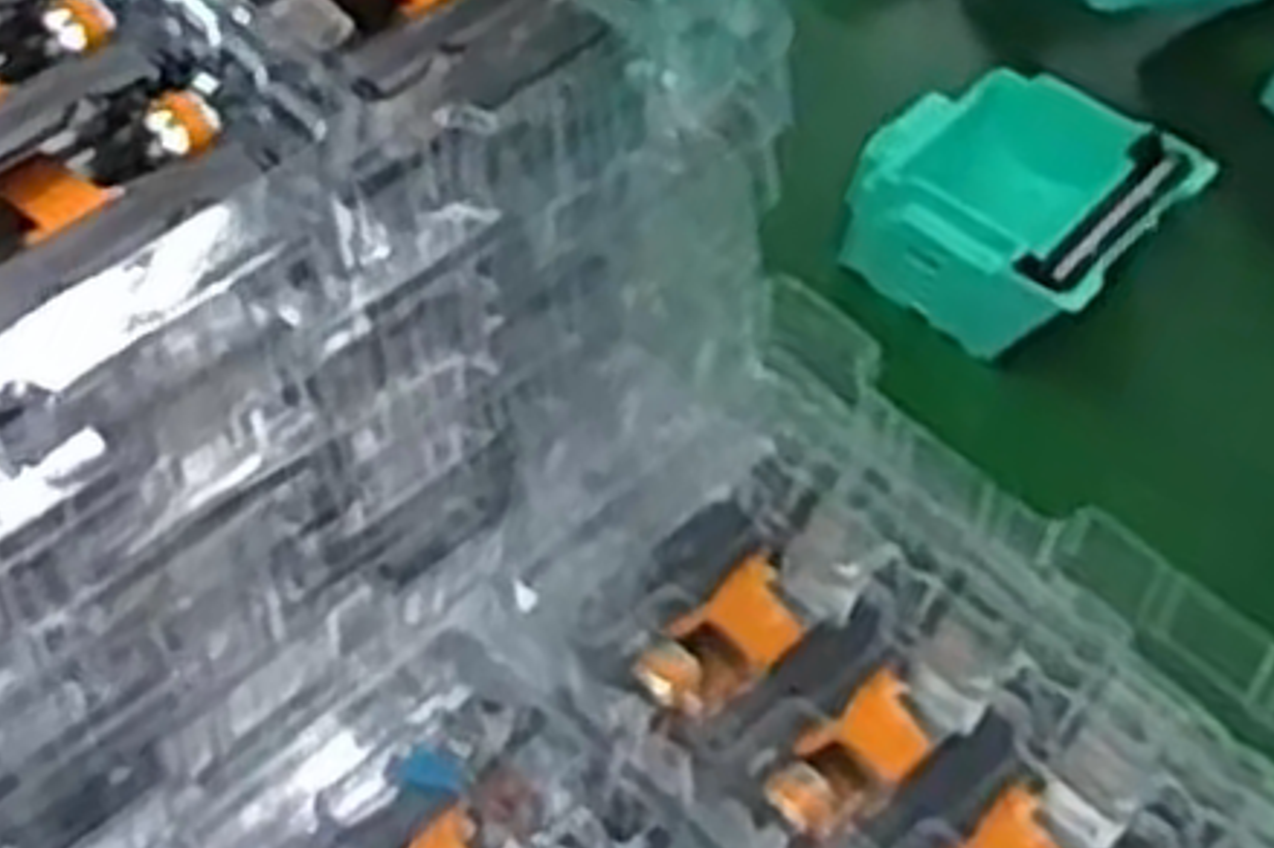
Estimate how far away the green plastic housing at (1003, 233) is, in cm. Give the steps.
Edge pixels: (1096, 100), (896, 310)
Real size: about 8.3 cm
Size in pixels = sqrt((1096 - 896)^2 + (310 - 100)^2) = 290 px
Focal length: about 2130 px
Depth = focal length * real size / size in pixels = 2130 * 8.3 / 290 = 61.0 cm
